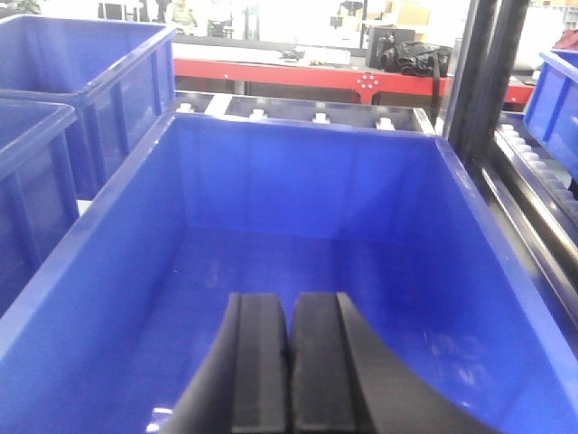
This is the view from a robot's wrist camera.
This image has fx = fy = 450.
the point at 524,329 camera distance: 32 centimeters
camera depth of the point at 556,349: 29 centimeters
camera range to the point at 75,326: 34 centimeters
closest to lens, the point at 247,128 or the point at 470,23: the point at 247,128
the point at 564,316-the point at 44,62 closer to camera: the point at 564,316
